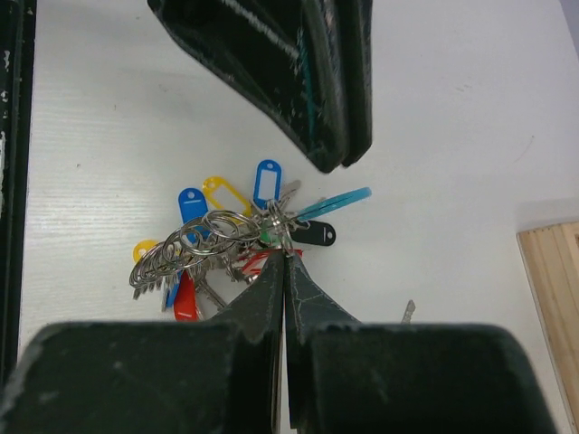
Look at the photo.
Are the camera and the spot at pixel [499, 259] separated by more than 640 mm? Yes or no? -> No
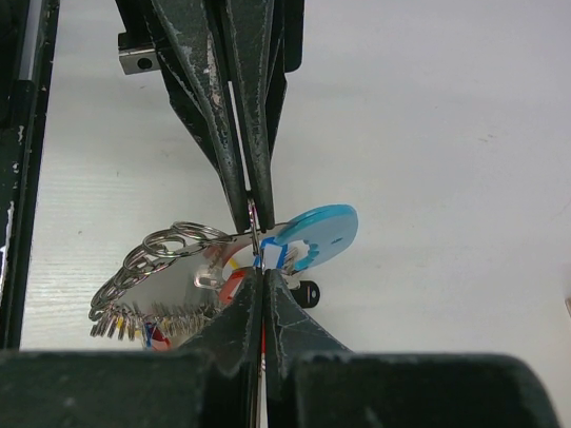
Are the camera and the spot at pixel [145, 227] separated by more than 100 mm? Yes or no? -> Yes
